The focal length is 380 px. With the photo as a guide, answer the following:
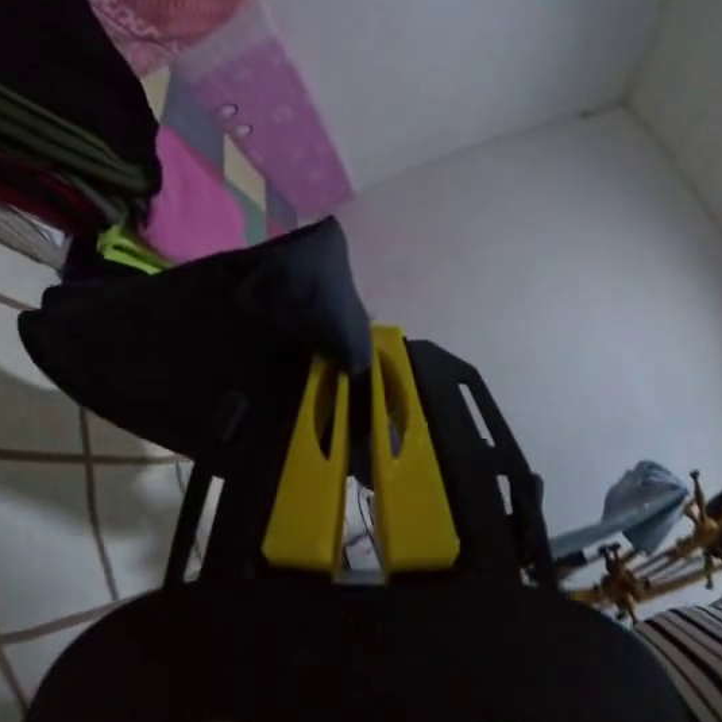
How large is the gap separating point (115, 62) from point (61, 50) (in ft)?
0.33

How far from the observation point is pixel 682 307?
1.35 metres

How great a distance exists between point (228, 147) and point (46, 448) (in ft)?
4.45

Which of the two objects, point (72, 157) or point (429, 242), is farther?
point (429, 242)

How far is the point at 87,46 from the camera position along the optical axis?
0.30 m

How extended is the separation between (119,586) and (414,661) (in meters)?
0.51

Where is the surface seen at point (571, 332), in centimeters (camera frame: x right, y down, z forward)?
(88.8, -10.7, 145.6)

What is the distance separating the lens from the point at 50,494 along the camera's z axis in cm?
33.6

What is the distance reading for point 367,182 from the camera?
6.055 ft

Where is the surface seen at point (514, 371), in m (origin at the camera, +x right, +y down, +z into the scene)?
(0.627, 0.050, 1.479)

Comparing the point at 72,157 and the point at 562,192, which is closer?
the point at 72,157

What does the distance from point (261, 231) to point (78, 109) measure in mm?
1132

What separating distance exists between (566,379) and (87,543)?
1.58m

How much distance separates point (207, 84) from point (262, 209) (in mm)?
564

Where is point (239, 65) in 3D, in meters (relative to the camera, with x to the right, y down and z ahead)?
(-0.419, -1.016, 1.021)

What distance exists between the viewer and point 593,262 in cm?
150.1

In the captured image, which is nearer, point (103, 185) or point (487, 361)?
point (103, 185)

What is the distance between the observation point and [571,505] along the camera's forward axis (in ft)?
4.25

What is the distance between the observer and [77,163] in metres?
0.31

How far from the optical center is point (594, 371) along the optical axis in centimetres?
139.5

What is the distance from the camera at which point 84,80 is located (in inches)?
12.35
